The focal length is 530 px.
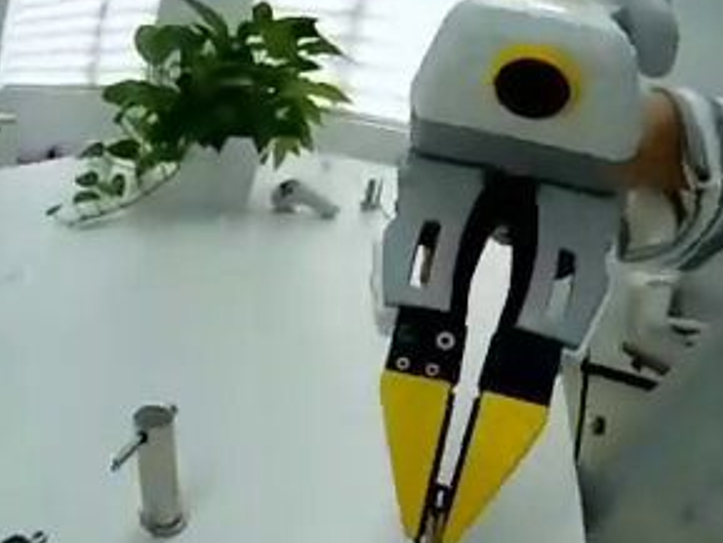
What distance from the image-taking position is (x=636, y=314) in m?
1.711

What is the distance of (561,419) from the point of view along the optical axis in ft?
1.303

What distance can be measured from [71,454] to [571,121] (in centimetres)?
30.0

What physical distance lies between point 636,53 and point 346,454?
26.9 cm

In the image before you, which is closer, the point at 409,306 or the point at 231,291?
the point at 409,306

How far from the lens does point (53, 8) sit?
2.965 m

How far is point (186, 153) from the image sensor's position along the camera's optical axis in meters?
0.773

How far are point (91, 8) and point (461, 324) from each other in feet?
12.224

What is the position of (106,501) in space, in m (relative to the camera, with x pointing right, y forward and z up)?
(-0.137, 0.236, -0.115)

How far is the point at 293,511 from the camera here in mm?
259

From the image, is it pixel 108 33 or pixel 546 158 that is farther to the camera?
pixel 108 33

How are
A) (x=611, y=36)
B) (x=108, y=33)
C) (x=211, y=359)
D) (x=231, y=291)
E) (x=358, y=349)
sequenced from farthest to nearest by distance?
(x=108, y=33) → (x=231, y=291) → (x=358, y=349) → (x=211, y=359) → (x=611, y=36)

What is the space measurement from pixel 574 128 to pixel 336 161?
165.2 cm

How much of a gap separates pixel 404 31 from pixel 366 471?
2.379m

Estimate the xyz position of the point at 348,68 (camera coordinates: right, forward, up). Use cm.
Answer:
(-7.4, 242.6, 97.7)

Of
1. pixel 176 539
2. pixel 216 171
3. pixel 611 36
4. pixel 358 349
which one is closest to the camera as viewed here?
pixel 611 36

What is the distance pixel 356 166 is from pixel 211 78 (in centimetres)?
98.7

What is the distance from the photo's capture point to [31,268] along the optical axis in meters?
0.509

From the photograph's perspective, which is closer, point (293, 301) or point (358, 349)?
point (358, 349)

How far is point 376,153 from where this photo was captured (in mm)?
2394

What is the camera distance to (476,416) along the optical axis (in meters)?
0.140

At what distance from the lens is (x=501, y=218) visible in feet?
0.610

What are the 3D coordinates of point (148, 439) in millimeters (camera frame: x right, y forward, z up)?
(-93, 208, -69)
